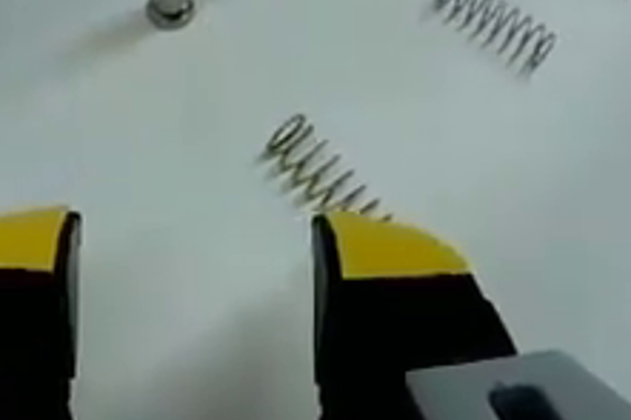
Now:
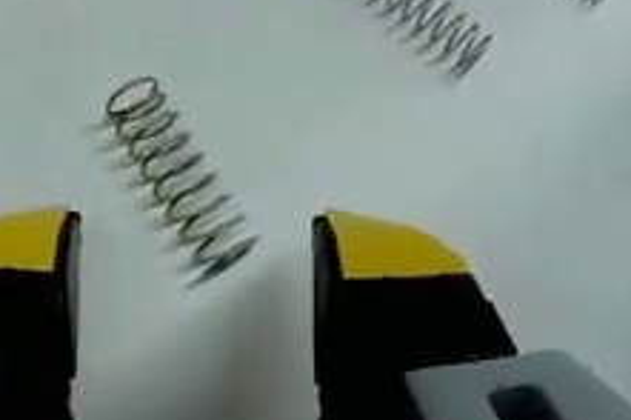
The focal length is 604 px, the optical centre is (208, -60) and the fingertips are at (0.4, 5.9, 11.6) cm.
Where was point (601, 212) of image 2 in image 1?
out of view
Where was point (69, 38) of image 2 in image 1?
[214, 90]
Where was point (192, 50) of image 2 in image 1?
[320, 84]
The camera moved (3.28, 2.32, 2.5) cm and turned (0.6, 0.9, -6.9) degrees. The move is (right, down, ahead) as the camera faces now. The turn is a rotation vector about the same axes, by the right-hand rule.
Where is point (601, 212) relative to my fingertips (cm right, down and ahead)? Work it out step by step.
In image 1: out of view, so can't triangulate
Depth by eye ≈ 15.1 cm
Right of the camera ≈ 12.7 cm
Down from the camera ≈ 8.8 cm
From the fingertips = (right, down, depth) − fingertips = (12.7, 8.8, 15.1) − (0.4, 5.9, 11.6) = (12.3, 2.9, 3.5) cm
Between the fingers? no
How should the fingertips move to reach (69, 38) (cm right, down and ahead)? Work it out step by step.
In image 1: (214, 90)
Lens distortion: small
Corrected for the turn = (214, 90) rotated by (-0.6, -0.9, 6.9) degrees = (186, 96)
Disparity in x = 186 − 69 = 117 px
Pixels from centre = 186 − 208 = -22 px
Depth = (focal length × move right − pixels from centre × move ahead) / disparity = (604 × 3.28 − (-22) × 2.5) / 117 = (1981.12 − (-55)) / 117 = 2036.12 / 117 = 17.4 cm
Right of the camera = (x − centre x) × depth / focal length = (69 − 208) × 17.4 / 604 = -4.0 cm
Down from the camera = (y − centre y) × depth / focal length = (38 − (-60)) × 17.4 / 604 = 2.8 cm
From the fingertips = (right, down, depth) − fingertips = (-4.0, 2.8, 17.4) − (0.4, 5.9, 11.6) = (-4.4, -3.1, 5.8) cm
Between the fingers? no
